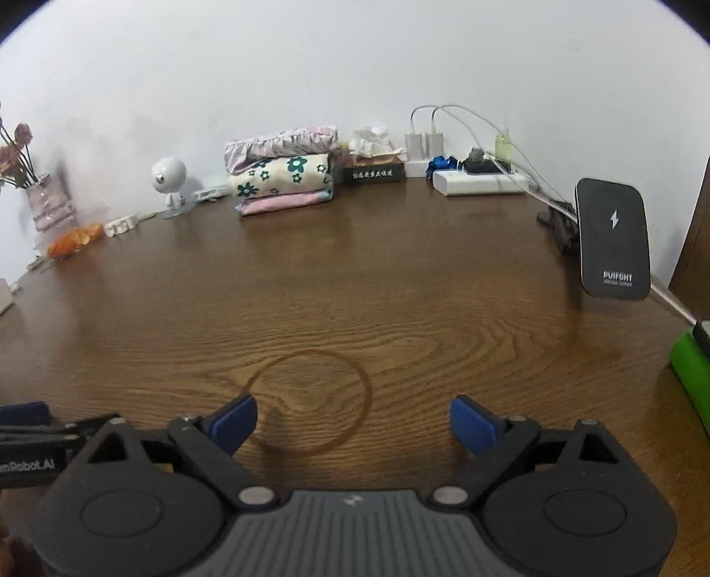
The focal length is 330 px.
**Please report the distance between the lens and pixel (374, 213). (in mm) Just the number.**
423

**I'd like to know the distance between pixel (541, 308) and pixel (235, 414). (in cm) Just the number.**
21.9

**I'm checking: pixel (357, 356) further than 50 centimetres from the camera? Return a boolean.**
False

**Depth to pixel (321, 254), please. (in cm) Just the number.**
33.5

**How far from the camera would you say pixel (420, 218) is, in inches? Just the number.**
15.4

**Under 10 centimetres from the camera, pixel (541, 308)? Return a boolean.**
False

